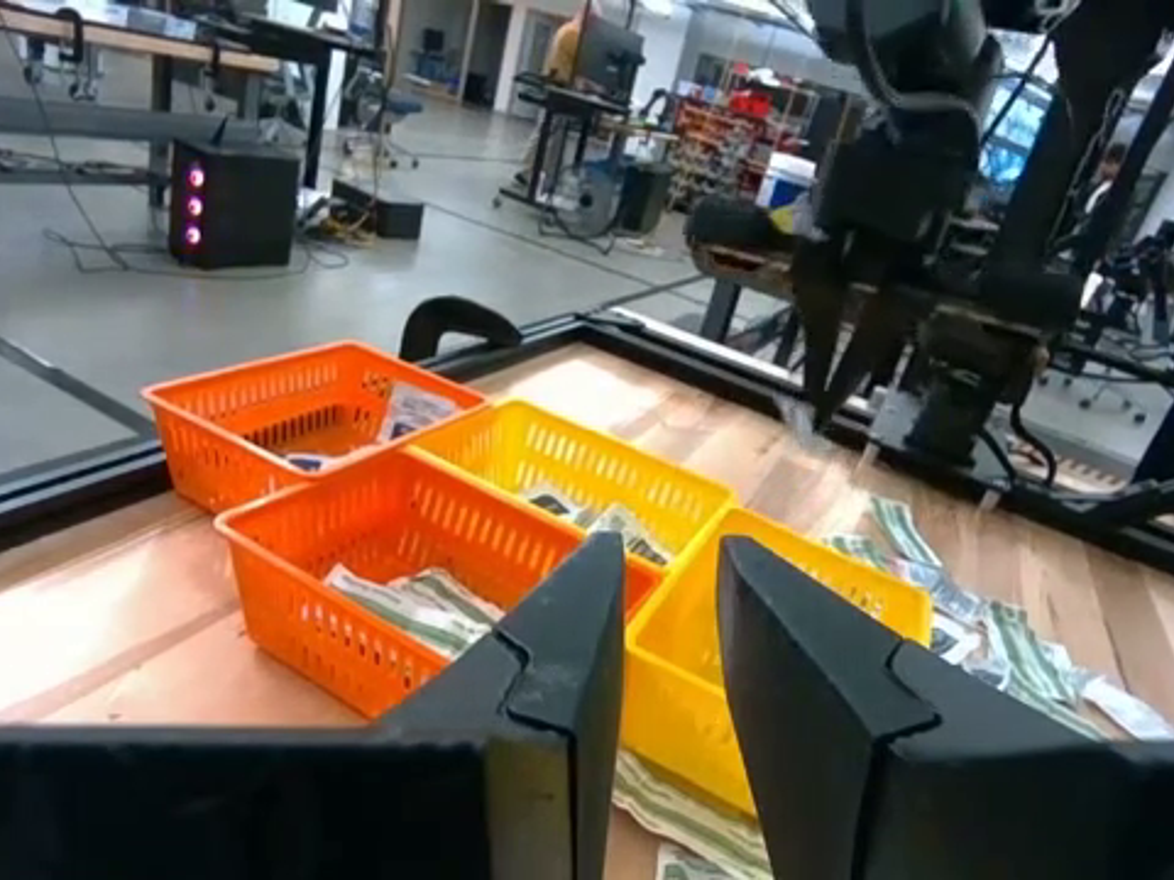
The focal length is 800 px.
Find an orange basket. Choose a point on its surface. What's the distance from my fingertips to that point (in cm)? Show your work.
Where the fingertips would meet: pixel (676, 585), depth: about 11.0 cm
Orange basket: pixel (299, 402), depth: about 47.4 cm
Forward = object depth - fingertip depth = 47.4 - 11.0 = 36.4 cm
Right of the fingertips: about -19.2 cm
Down from the fingertips: about -4.6 cm
Straight-line distance = sqrt(forward^2 + right^2 + down^2) = sqrt(36.4^2 + (-19.2)^2 + (-4.6)^2) = 41.4 cm
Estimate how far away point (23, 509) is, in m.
0.340
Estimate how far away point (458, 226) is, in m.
4.047
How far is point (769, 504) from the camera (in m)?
0.566
